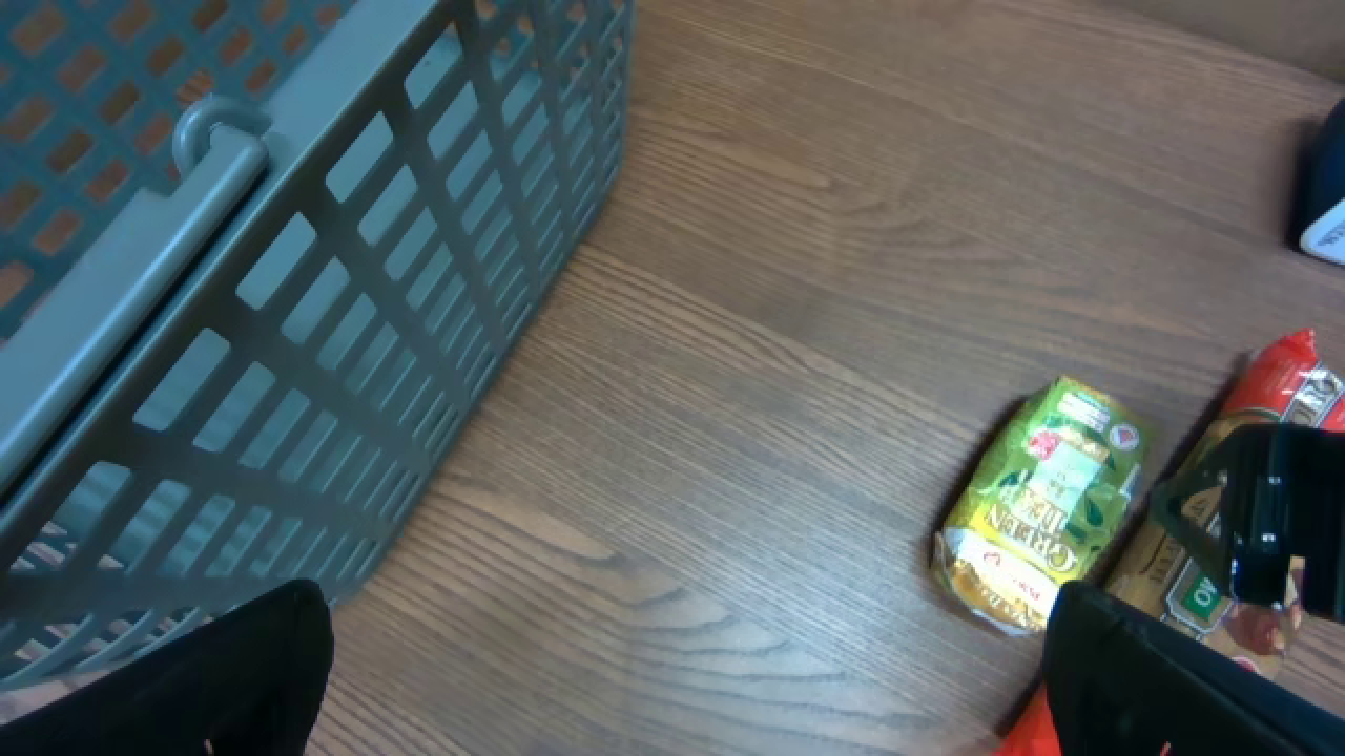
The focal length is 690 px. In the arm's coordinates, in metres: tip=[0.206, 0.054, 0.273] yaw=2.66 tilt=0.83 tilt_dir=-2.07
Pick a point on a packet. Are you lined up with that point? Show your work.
Packet: at (1035, 521)
Spot straight below the gripper: (656, 640)
Offset right in the image ≈ 0.192 m
Offset up in the image ≈ 0.058 m
Image right, in the arm's axes = (cos(yaw), sin(yaw)) = (cos(2.66), sin(2.66)) = (-0.886, 0.463)
Image up, in the arm's axes = (-sin(yaw), cos(yaw)) = (-0.463, -0.886)
Move = offset right × image right + offset up × image up = 0.192 × (-0.886, 0.463) + 0.058 × (-0.463, -0.886) = (-0.197, 0.038) m
Target = tip + move = (0.206, 0.054) + (-0.197, 0.038) = (0.009, 0.092) m
Length of the move = √((-0.197)² + 0.038²) = 0.201 m
Lined up (within 0.02 m)? 0.201 ≥ 0.02, so no
